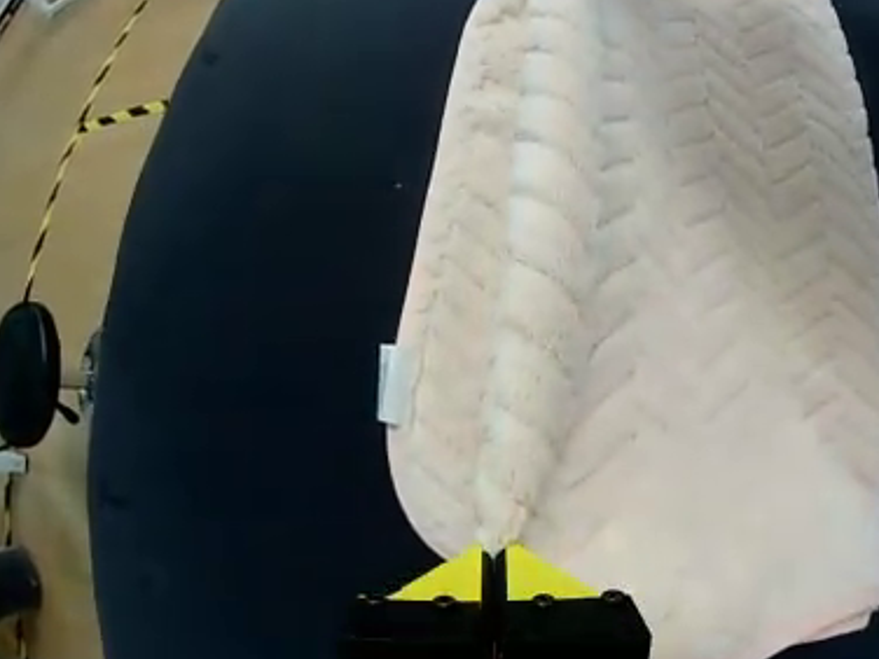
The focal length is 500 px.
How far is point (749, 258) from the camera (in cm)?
17.6
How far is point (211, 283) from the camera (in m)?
0.211
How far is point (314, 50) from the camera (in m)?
0.225
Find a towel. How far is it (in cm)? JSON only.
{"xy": [641, 368], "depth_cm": 16.5}
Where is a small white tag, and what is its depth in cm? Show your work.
Pixel: (391, 403)
Opposite edges: (392, 426), (396, 347)
Size in the image = √((396 - 392)² + (426 - 347)²) = 79 px
Physical size ≈ 3.2 cm
Depth = focal length × physical size / size in the image = 500 × 3.2 / 79 = 20.3 cm
